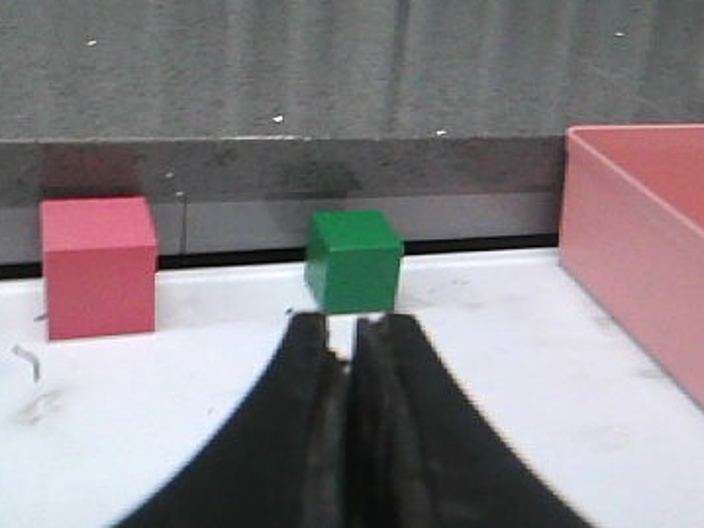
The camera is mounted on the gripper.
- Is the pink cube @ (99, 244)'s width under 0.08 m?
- yes
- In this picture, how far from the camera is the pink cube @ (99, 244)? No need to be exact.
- 53 cm
